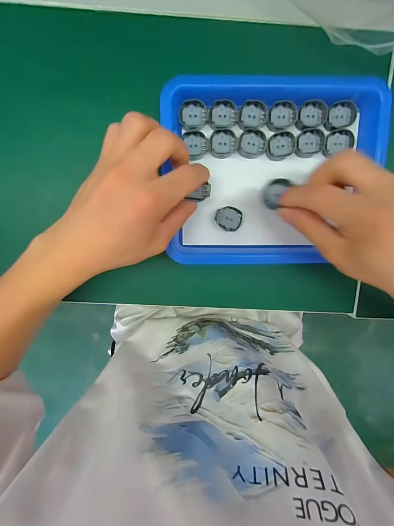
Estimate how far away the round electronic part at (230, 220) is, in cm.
26.5
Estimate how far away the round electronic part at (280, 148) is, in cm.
25.4
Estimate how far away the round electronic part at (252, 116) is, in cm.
24.8
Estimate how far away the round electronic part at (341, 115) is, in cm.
25.0
